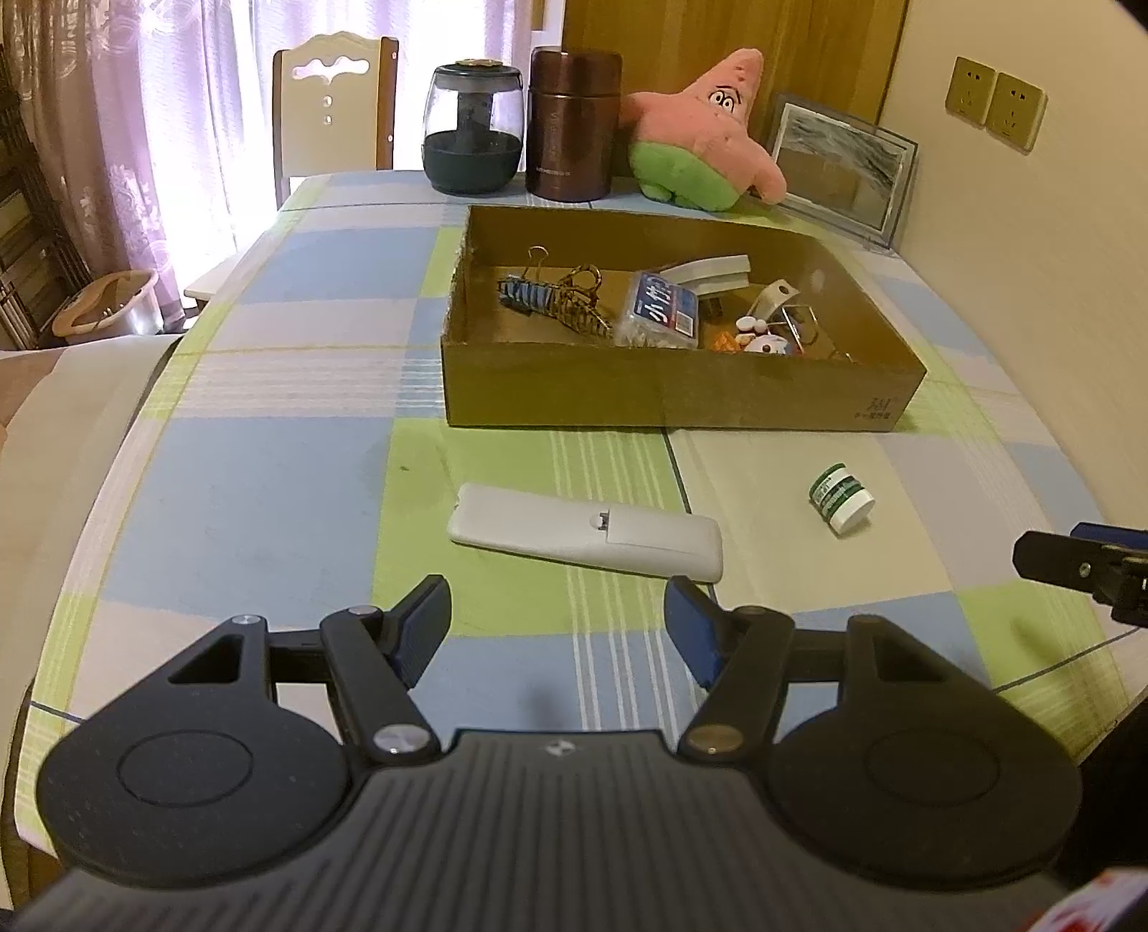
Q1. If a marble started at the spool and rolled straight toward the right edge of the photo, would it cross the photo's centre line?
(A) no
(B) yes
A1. A

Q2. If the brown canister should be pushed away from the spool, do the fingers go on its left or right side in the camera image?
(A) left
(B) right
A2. B

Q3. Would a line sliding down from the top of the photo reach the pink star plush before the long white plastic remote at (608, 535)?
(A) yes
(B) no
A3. A

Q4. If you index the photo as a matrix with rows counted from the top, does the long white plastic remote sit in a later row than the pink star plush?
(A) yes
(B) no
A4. A

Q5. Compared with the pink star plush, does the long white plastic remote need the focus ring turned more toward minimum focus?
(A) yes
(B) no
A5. A

